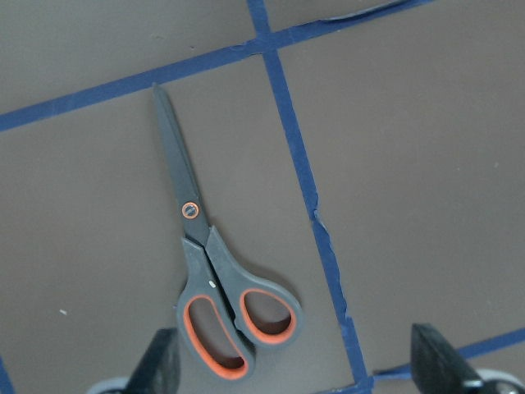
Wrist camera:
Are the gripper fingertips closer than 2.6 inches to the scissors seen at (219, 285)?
no
